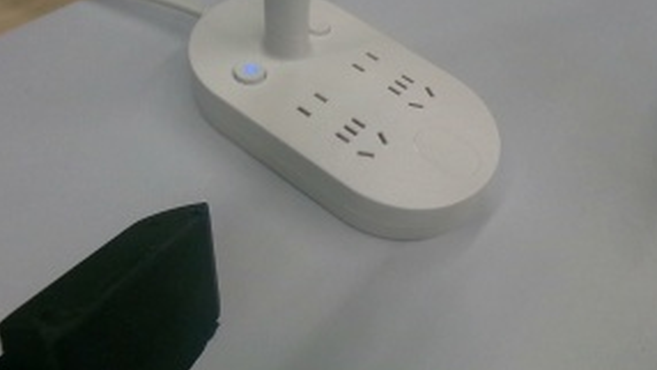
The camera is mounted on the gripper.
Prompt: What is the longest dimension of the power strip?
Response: 0.175 meters

